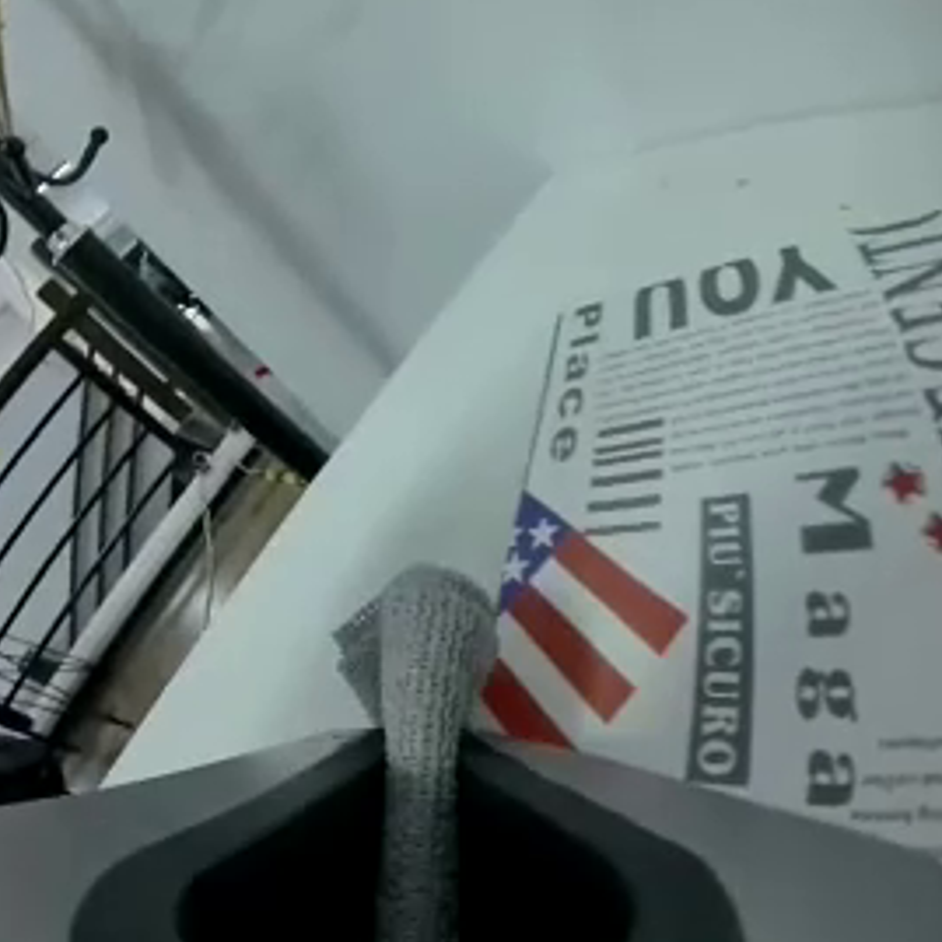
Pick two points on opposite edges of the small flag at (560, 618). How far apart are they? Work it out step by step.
Real size: about 4.3 cm
Endpoints: (490, 713), (608, 556)
Size in pixels = sqrt((608 - 490)^2 + (713 - 556)^2) = 196 px
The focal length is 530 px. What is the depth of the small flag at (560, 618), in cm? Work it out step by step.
Depth = focal length * real size / size in pixels = 530 * 4.3 / 196 = 11.6 cm
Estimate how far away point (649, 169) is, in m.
0.28
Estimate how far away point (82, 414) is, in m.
2.62
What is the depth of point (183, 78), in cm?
47.7
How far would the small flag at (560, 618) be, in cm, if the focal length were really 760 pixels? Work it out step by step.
Depth = focal length * real size / size in pixels = 760 * 4.3 / 196 = 16.7 cm
